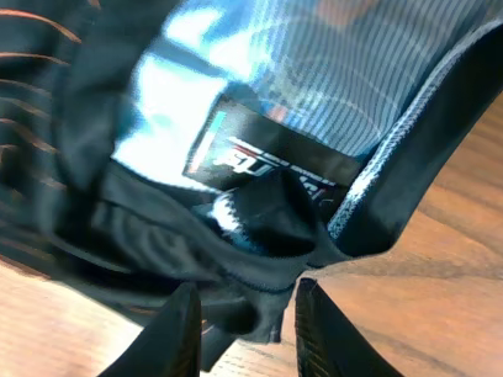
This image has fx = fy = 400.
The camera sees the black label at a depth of 12.5 cm.
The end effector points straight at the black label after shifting 0.0 cm right and 2.5 cm up.
